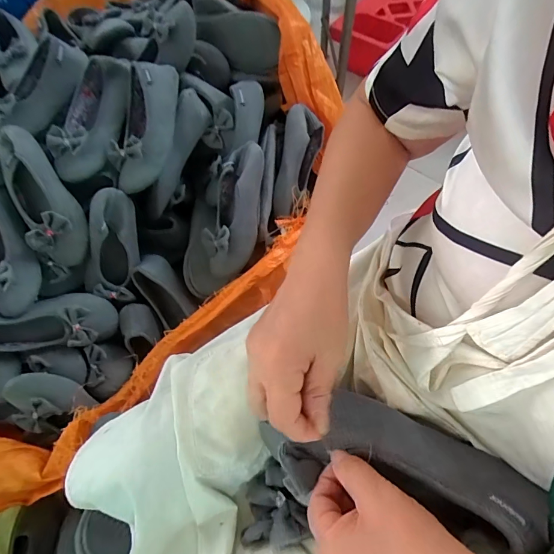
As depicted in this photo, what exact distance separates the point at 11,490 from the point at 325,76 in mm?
893

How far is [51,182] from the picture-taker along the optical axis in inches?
25.08

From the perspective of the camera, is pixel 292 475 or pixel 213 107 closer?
pixel 292 475

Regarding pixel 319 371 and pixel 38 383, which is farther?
pixel 38 383

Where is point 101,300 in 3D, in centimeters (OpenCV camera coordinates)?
(-32.0, 4.3, 67.5)

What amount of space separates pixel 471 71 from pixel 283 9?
726 millimetres

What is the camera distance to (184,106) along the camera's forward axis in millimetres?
695

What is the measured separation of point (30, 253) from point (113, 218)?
0.530 ft

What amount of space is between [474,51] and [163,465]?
15.76 inches

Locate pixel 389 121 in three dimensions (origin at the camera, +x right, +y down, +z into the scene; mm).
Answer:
(96, -132, 315)

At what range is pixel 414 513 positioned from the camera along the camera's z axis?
23.5cm

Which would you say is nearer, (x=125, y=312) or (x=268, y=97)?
(x=125, y=312)

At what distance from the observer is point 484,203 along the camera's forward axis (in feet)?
0.701

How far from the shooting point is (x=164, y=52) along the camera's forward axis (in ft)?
2.330

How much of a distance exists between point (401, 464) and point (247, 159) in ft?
1.679

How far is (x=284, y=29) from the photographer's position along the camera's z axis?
68.4 cm

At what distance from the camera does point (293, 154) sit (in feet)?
2.166

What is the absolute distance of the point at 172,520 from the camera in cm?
35.8

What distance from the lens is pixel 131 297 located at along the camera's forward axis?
692 mm

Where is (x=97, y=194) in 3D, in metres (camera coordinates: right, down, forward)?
(-0.305, -0.139, 0.629)

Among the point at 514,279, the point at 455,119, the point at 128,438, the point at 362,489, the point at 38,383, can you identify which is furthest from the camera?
the point at 38,383

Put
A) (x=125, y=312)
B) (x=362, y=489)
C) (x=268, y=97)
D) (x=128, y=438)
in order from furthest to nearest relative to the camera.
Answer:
(x=268, y=97)
(x=125, y=312)
(x=128, y=438)
(x=362, y=489)

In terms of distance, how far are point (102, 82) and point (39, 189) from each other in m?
0.250
